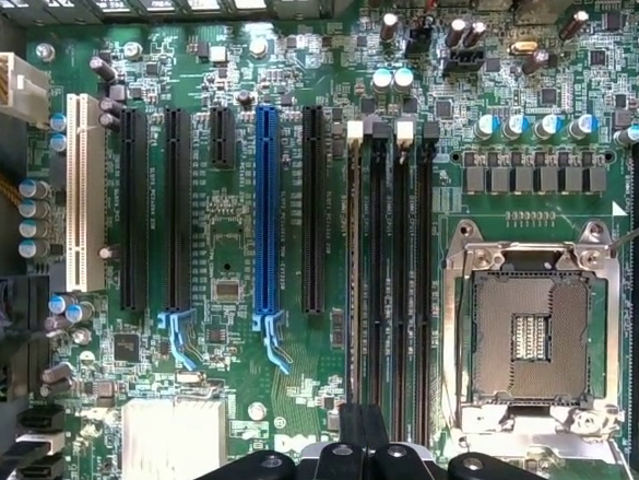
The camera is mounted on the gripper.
- Estimate the camera's range to the spot at 63,393.
(1) 199mm (2) 345mm
- (1) 199mm
- Estimate the distance from the camera to the green motherboard at pixel 228,261.
(1) 120mm (2) 198mm
- (2) 198mm
- What's the distance between the green motherboard at pixel 228,261 and the square CPU socket at pixel 531,338?
(1) 67mm (2) 140mm (3) 290mm
- (2) 140mm
- Distance of the square CPU socket at pixel 531,338 from the lens?
(1) 332mm (2) 59mm (3) 105mm (4) 186mm
- (4) 186mm
- What distance is the spot at 580,260 from the camera at?
(1) 182mm (2) 127mm
- (1) 182mm
- Under 500mm from the camera, the spot at 57,130?
(1) No (2) Yes
- (2) Yes
- How far does the camera sit from the spot at 190,309?
(1) 116mm (2) 197mm
- (2) 197mm
